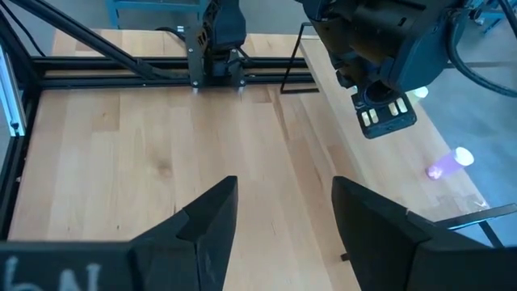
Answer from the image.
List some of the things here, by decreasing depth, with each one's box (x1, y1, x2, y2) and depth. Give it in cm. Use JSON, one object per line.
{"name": "black metal bookend", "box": [280, 22, 319, 95], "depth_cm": 65.5}
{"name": "purple bottle", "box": [426, 147, 474, 180], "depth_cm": 36.3}

